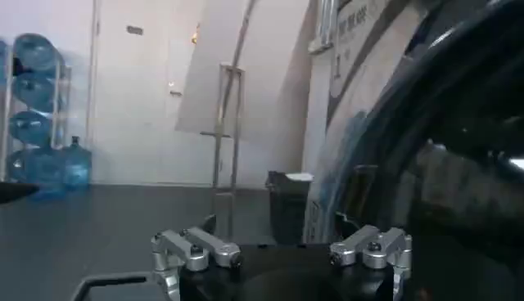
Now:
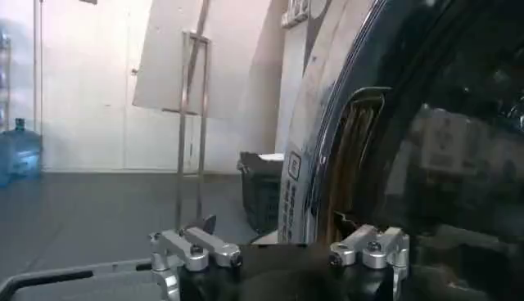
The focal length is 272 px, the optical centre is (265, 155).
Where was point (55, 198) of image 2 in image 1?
[102, 209]
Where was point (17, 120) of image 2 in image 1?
[73, 138]
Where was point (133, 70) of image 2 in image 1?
[170, 92]
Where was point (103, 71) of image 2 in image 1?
[145, 93]
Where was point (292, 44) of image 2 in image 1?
[318, 70]
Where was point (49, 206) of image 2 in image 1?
[98, 216]
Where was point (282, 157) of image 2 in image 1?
[308, 178]
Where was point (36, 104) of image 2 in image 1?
[88, 123]
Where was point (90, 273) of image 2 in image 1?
[143, 279]
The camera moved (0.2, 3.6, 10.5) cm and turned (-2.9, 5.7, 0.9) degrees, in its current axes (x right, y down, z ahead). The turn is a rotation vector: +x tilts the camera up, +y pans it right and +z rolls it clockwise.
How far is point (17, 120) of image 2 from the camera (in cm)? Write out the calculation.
Same point in image 1: (73, 138)
Lens distortion: small
With the camera's turn undone = (73, 138) rotated by (2.9, -5.7, -0.9) degrees = (28, 126)
Disparity in x = 28 - 17 = 11 px
Pixels from centre = 28 - 265 = -237 px
Depth = (focal length * move right - pixels from centre * move ahead) / disparity = (272 * 0.2 - (-237) * 10.5) / 11 = (54.4 - (-2488.5)) / 11 = 2542.9 / 11 = 231.2 cm
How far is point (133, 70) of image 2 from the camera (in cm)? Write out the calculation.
Same point in image 1: (170, 92)
Lens distortion: small
With the camera's turn undone = (170, 92) rotated by (2.9, -5.7, -0.9) degrees = (136, 76)
Disparity in y = 76 - 70 = 6 px, too small to triangulate
Depth ~ 285.1 cm
